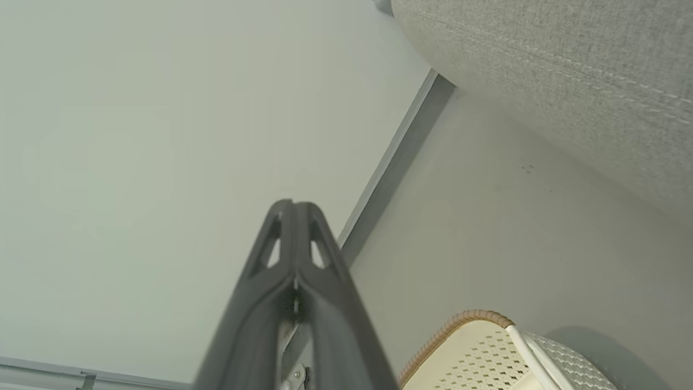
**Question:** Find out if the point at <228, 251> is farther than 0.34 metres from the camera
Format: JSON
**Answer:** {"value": true}

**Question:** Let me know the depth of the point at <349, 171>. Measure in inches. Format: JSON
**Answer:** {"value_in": 33.0}

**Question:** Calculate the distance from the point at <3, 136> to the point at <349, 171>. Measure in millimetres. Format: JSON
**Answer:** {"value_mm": 617}

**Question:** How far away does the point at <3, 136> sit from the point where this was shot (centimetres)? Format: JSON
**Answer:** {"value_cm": 61.5}

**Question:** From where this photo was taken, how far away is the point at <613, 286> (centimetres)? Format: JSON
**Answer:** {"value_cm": 50.7}

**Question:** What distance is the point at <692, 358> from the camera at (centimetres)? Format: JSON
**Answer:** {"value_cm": 43.0}

